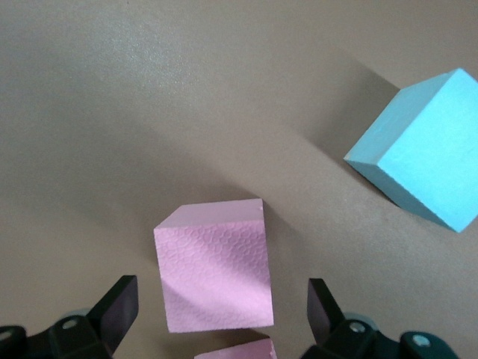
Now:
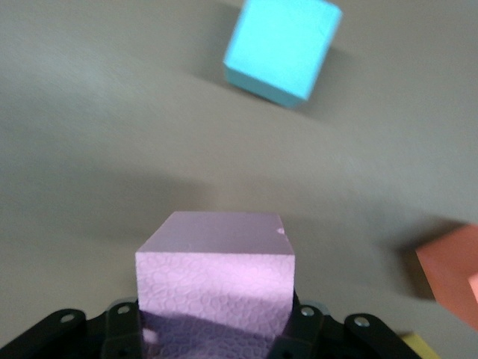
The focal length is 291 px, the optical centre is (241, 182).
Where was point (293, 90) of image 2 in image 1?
[448, 222]
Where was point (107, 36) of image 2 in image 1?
[226, 64]
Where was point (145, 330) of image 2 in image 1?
on the gripper
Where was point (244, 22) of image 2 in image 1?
[420, 121]
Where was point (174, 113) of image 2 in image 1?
[271, 172]
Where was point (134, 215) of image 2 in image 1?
hidden
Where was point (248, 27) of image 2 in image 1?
[422, 129]
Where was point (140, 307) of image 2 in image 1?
on the gripper
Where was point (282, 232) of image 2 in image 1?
moved
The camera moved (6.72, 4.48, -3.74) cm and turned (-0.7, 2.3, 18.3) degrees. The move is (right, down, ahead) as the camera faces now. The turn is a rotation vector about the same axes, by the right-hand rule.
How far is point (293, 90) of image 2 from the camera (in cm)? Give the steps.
Same point in image 1: (448, 222)
Lens distortion: small
Corrected for the turn = (448, 222) rotated by (0.7, -2.3, -18.3) degrees = (432, 154)
Shift in x = 432 - 293 = 139 px
Pixels from centre = 432 - 241 = 191 px
Depth = (focal length * move right - pixels from centre * move ahead) / shift = (291 * 6.72 - 191 * (-3.74)) / 139 = (1955.52 - (-714.34)) / 139 = 2669.86 / 139 = 19.2 cm
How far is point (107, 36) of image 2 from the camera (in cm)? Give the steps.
Same point in image 1: (226, 64)
Lens distortion: small
Corrected for the turn = (226, 64) rotated by (0.7, -2.3, -18.3) degrees = (177, 72)
Shift in x = 177 - 107 = 70 px
Pixels from centre = 177 - 241 = -64 px
Depth = (focal length * move right - pixels from centre * move ahead) / shift = (291 * 6.72 - (-64) * (-3.74)) / 70 = (1955.52 - 239.36) / 70 = 1716.16 / 70 = 24.5 cm
